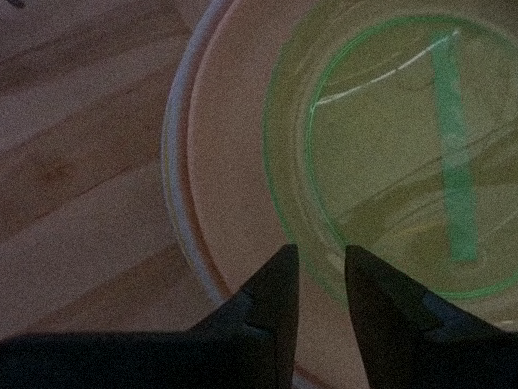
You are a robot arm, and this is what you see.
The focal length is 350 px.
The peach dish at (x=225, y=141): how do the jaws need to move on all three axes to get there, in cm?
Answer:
Reaching the peach dish at (x=225, y=141) means the fingers travel 3.4 cm left, 3.1 cm up and 2.9 cm forward.
